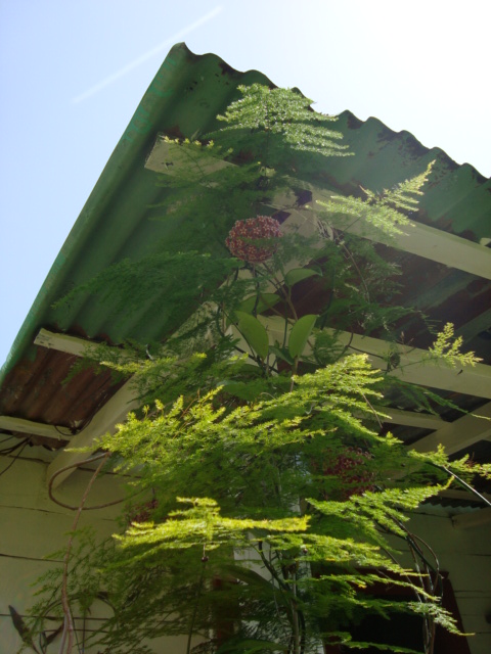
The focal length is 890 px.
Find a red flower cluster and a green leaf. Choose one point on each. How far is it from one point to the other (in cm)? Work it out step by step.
Red flower cluster: at (254, 238), depth ≈ 216.3 cm
Green leaf: at (253, 333), depth ≈ 213.7 cm
Offset in the image plane ≈ 23.2 cm
Depth offset = 216.3 − 213.7 = 2.6 cm
Distance = √(offset in the image plane² + depth offset²) = √(23.2² + 2.6²) = 23.3 cm
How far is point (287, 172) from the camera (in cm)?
234.4
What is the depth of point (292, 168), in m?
2.360
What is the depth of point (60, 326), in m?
2.705
